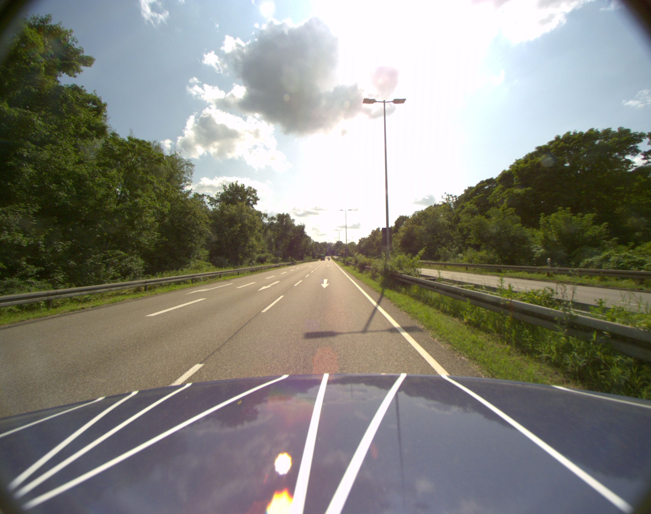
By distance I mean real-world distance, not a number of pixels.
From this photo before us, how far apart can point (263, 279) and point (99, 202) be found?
11.0 m

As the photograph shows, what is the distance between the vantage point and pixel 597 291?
10.3m

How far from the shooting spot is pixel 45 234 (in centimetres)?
1075

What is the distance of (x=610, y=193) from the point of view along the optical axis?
24939mm

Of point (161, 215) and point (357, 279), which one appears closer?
point (357, 279)

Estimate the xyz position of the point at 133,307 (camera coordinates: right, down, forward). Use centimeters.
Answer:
(-796, 195, 941)

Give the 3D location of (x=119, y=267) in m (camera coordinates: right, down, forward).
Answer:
(-13.10, 0.53, 14.42)

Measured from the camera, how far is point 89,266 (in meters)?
12.4

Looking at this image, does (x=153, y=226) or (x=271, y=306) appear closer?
(x=271, y=306)

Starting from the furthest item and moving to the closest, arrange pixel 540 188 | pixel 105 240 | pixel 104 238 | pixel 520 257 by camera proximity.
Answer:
pixel 540 188 > pixel 520 257 > pixel 104 238 > pixel 105 240

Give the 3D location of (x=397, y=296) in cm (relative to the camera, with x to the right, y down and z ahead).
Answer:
(271, 143, 880)

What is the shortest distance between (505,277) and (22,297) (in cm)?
2513

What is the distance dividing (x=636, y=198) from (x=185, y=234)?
5182cm

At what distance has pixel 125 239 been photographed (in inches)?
634

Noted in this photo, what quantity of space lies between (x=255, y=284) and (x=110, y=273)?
8307 mm

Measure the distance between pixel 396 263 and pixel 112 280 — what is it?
57.7ft

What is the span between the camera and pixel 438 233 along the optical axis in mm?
47767

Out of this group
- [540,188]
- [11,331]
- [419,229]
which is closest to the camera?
[11,331]

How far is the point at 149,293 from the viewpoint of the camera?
39.4 feet

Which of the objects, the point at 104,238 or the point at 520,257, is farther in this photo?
the point at 520,257

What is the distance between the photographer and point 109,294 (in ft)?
31.5

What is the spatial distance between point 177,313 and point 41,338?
2898mm

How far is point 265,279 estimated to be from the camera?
1930 cm
